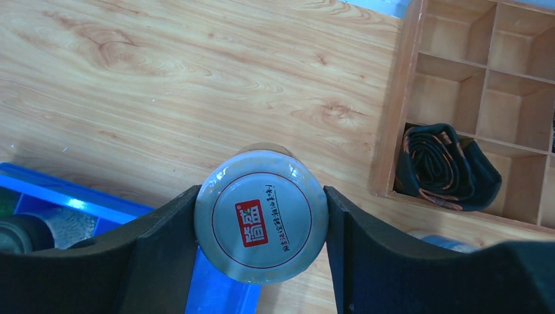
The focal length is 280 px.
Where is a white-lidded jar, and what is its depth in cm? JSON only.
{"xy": [260, 207], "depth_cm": 12.3}
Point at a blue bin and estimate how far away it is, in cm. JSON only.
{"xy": [220, 294], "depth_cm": 33.4}
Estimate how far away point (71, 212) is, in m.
0.290
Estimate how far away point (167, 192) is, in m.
0.347
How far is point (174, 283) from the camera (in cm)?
10.3
